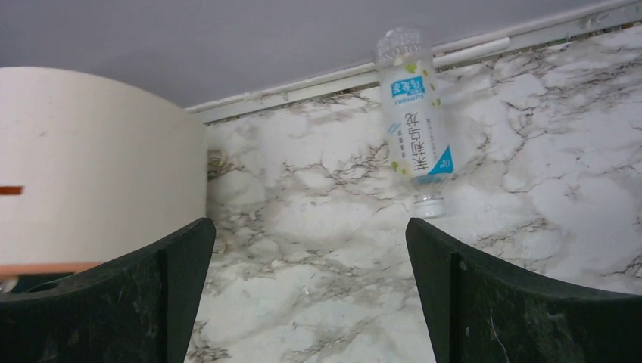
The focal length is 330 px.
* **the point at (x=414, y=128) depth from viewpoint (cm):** 32.8
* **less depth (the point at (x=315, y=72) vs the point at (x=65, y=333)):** point at (x=65, y=333)
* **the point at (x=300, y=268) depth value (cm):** 41.3
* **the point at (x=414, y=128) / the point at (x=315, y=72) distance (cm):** 18.4
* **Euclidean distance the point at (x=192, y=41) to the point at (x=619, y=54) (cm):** 44.8
